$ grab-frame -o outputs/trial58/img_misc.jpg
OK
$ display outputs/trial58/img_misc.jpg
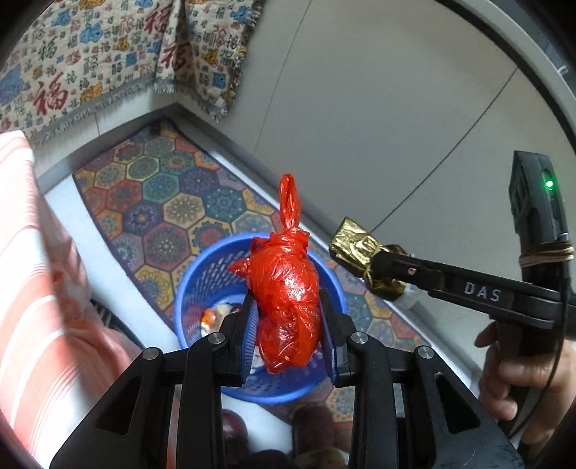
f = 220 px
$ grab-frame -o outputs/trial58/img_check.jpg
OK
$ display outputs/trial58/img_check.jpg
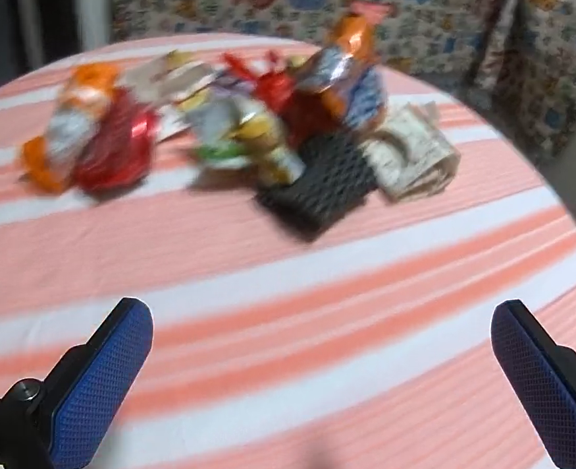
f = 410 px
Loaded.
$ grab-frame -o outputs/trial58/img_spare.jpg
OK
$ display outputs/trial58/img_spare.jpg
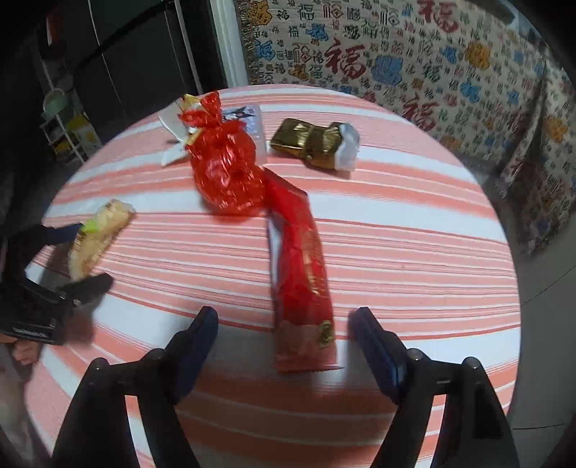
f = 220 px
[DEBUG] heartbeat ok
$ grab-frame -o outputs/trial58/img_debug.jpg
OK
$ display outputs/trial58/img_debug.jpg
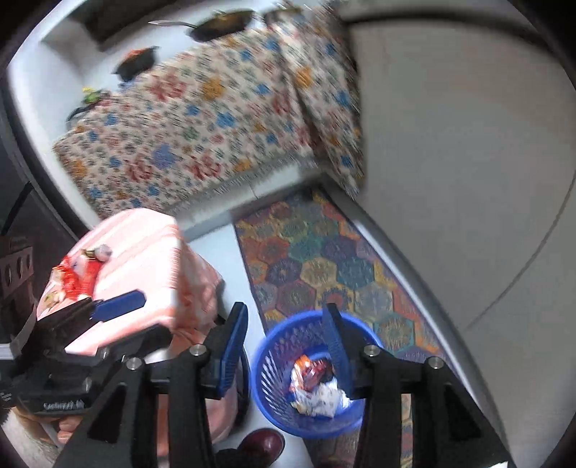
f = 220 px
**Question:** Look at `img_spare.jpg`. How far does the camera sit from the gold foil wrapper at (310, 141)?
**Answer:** ~0.182 m

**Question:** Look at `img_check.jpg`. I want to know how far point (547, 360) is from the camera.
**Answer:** ~0.078 m

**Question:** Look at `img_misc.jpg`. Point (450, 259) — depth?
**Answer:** ~0.377 m

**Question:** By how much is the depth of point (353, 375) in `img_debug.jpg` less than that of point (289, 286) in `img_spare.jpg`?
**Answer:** 0.044 m

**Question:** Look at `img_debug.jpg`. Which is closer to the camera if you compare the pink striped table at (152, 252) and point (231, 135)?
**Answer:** the pink striped table at (152, 252)

